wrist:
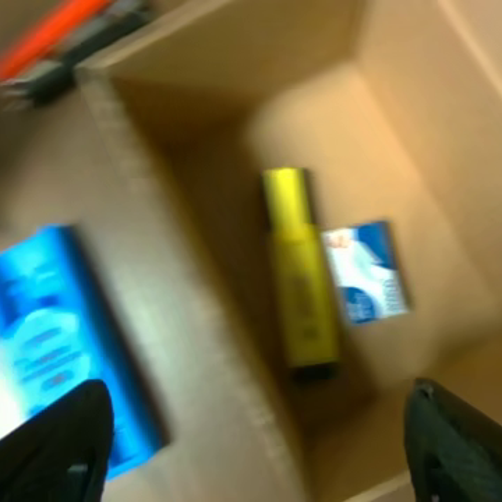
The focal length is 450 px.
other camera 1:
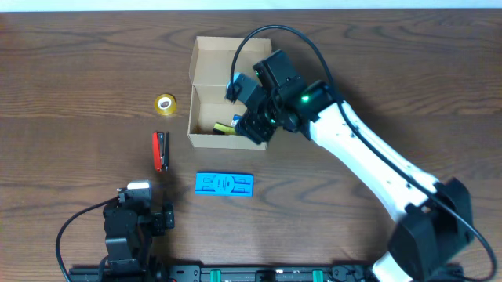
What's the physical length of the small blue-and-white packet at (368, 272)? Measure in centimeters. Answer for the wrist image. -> Maybe 5.0 cm.
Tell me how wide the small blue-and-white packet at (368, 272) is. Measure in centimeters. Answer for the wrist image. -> Looks like 3.2 cm.
